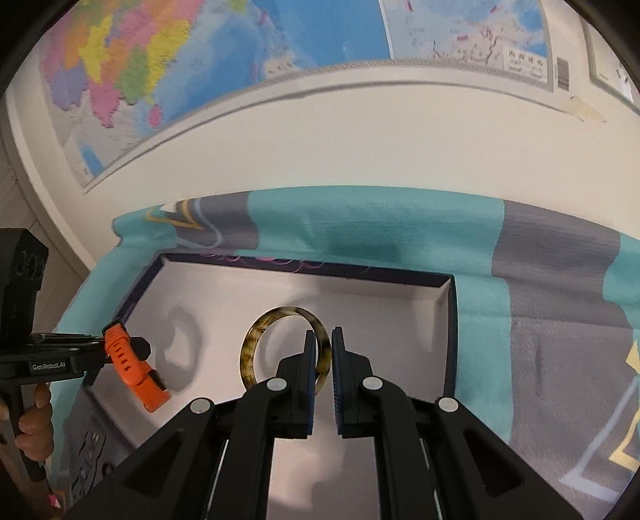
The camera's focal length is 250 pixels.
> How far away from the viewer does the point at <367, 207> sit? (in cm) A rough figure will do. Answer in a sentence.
Its depth is about 21 centimetres.
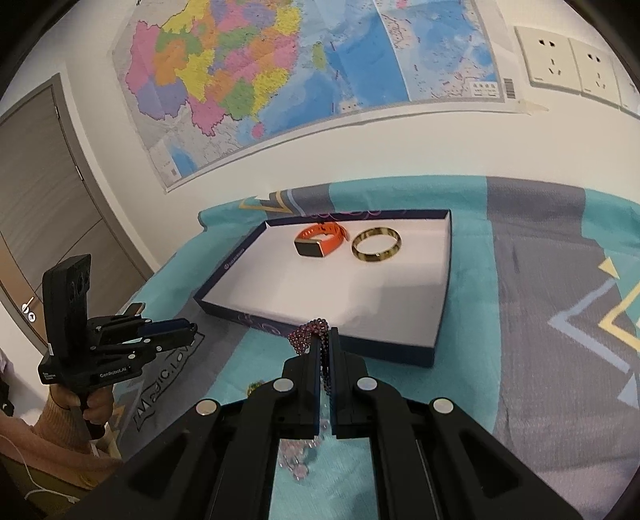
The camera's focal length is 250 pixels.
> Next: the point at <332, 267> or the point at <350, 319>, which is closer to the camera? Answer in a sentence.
The point at <350, 319> is nearer.
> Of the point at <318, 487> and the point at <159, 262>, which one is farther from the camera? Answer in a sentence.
The point at <159, 262> is the more distant one.
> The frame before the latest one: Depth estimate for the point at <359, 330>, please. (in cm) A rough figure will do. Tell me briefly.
17 centimetres from the camera.
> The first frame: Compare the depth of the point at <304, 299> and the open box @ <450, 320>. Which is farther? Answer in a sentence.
The point at <304, 299>, it's more distant.
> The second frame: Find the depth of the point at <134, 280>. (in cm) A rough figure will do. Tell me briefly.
Depth: 118 centimetres.
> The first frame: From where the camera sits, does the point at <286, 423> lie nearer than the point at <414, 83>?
Yes.
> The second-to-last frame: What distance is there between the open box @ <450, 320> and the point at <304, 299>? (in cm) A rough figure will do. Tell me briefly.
Somewhere around 11 centimetres.
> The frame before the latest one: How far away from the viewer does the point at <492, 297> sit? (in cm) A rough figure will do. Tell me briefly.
Approximately 15 centimetres.
